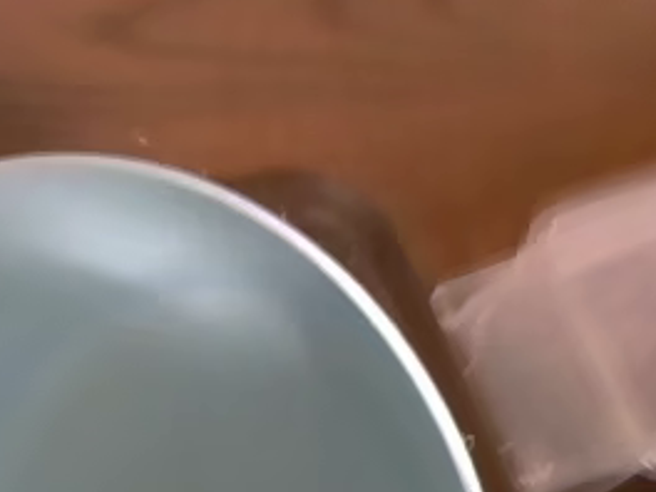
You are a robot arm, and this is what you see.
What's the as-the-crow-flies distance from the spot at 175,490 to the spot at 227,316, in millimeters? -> ~32 millimeters
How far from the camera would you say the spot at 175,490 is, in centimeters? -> ~14.8 centimeters
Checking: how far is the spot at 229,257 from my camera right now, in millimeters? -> ~149 millimeters
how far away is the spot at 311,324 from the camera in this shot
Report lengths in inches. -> ~5.7 inches
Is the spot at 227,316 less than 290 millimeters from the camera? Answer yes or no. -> yes
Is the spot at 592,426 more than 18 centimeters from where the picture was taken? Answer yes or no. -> yes
